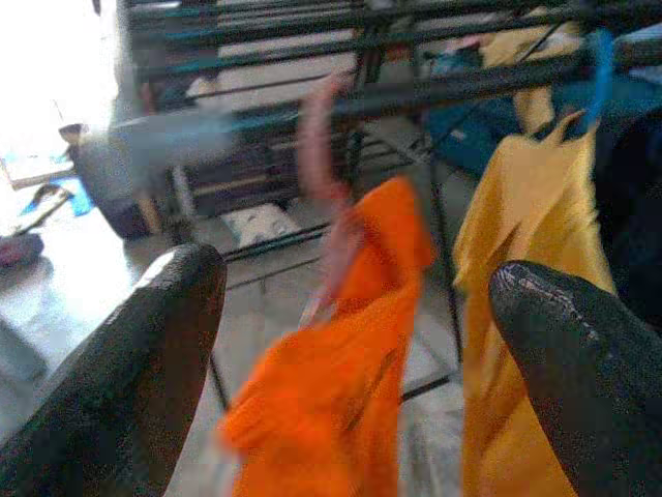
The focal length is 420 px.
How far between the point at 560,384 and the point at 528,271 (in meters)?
0.025

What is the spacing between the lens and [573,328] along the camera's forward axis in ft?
0.230

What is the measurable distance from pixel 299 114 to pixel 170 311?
5.76 inches

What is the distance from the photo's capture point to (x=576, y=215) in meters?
0.171

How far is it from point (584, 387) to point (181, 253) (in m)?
0.079

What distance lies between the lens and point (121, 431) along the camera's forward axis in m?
0.059

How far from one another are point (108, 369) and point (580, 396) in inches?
2.86

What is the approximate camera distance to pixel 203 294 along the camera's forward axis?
0.086m

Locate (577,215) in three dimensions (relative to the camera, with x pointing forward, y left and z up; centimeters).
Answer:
(17.1, -9.9, 1.3)

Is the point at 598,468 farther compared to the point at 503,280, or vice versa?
the point at 503,280

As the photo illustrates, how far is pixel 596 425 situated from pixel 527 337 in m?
0.021

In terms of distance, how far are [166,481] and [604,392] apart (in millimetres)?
72

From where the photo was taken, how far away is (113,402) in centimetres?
5.7

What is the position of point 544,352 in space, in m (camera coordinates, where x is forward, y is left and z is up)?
(0.078, -0.039, -0.020)

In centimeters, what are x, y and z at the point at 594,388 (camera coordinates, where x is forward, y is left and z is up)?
(6.5, -4.0, -2.2)

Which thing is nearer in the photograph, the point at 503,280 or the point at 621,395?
the point at 621,395

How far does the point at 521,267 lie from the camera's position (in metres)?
0.093

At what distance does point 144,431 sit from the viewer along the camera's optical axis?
0.208 feet

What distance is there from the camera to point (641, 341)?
0.064 meters

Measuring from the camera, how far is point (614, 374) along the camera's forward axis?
61mm
